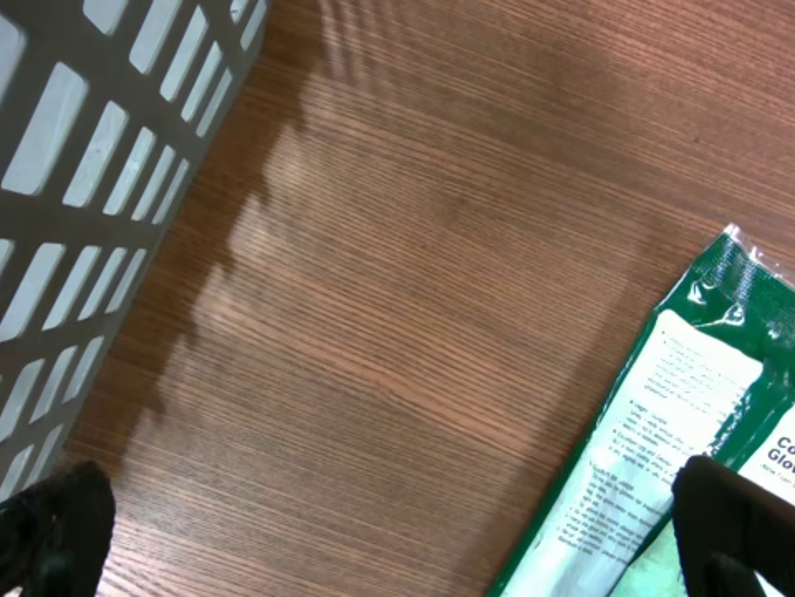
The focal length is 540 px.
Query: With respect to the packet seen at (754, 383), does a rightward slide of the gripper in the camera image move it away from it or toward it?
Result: toward it
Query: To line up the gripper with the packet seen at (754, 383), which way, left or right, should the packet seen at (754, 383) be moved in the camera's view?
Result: left
